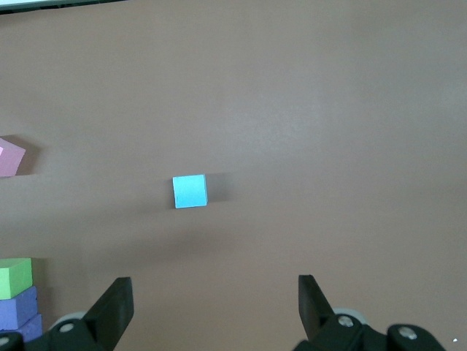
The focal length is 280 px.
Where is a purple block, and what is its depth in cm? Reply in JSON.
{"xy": [18, 310], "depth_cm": 53.2}
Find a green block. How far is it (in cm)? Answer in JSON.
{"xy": [15, 270], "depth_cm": 54.0}
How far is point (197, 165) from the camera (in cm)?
59.0
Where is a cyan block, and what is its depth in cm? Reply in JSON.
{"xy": [190, 191], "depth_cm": 53.1}
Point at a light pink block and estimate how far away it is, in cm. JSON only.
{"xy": [12, 153], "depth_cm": 53.9}
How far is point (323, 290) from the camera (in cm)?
61.3
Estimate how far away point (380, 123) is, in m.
0.60
